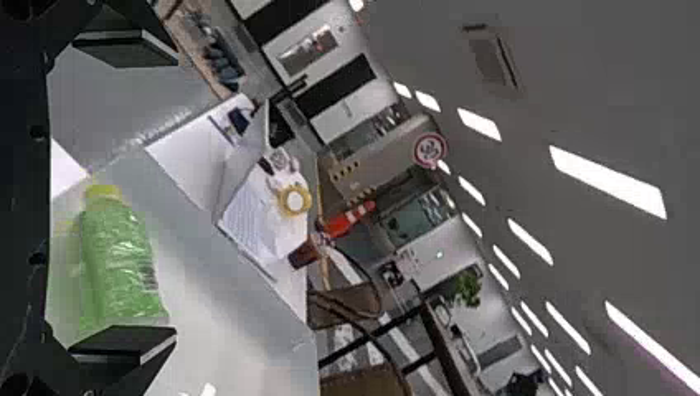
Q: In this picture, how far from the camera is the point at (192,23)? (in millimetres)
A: 4272 millimetres.
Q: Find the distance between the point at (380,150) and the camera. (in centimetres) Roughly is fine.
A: 843 centimetres.
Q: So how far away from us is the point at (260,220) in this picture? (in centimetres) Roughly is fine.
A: 109 centimetres.
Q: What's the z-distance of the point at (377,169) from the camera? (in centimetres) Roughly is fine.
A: 859 centimetres.
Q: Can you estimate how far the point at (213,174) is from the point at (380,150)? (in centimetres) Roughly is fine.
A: 759 centimetres.
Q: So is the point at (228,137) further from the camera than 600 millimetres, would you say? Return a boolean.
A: True
